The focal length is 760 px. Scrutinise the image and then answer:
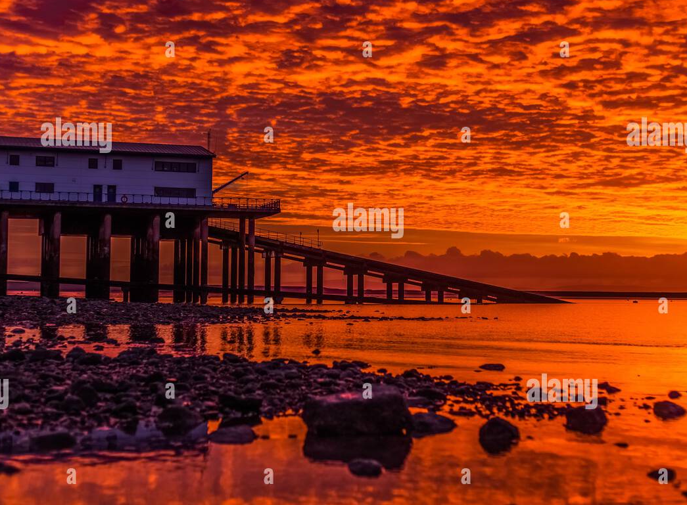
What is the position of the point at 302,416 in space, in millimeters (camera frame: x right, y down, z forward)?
(-658, 2662, 12359)

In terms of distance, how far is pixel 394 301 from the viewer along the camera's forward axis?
6702cm

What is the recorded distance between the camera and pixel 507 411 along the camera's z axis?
14379 mm

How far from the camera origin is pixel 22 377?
14480 millimetres

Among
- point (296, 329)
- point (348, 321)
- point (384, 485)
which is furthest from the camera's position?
point (348, 321)

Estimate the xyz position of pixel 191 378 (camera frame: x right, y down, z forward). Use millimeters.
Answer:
(-3111, 2590, 15730)

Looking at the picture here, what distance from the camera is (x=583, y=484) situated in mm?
9736

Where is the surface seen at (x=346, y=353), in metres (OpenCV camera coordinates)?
(0.12, 3.55, 26.72)

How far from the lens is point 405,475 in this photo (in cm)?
974

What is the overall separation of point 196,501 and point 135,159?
50.8 m

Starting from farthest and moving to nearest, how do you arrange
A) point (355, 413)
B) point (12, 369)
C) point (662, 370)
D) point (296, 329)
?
point (296, 329)
point (662, 370)
point (12, 369)
point (355, 413)

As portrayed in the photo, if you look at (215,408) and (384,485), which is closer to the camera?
(384,485)

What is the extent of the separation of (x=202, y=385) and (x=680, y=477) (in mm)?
8821

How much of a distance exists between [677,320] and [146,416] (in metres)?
63.5

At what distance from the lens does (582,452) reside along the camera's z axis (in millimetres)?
11362

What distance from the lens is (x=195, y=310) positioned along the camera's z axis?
47.7 metres

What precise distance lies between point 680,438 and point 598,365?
535 inches

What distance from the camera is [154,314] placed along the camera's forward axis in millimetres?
43217

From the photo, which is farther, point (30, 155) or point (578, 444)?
point (30, 155)

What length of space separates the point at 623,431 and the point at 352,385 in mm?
5740

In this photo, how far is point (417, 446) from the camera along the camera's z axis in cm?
1128

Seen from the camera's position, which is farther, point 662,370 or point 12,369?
point 662,370

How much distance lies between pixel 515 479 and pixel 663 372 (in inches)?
656
